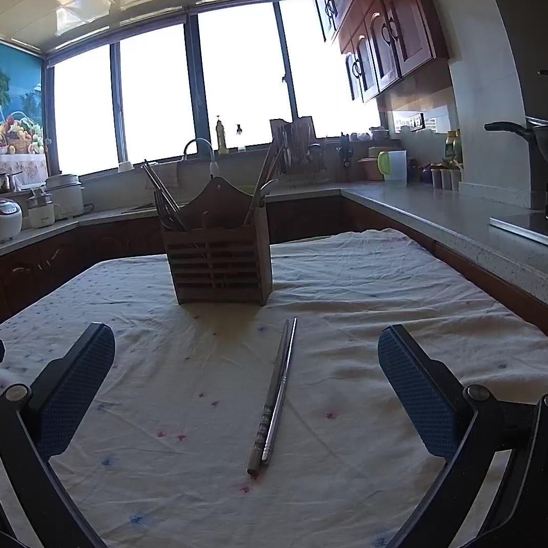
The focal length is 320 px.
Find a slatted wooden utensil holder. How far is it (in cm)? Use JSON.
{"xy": [221, 260], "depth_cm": 45.0}
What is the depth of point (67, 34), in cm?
196.5
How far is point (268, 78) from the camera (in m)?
2.08
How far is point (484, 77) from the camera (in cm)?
60.9
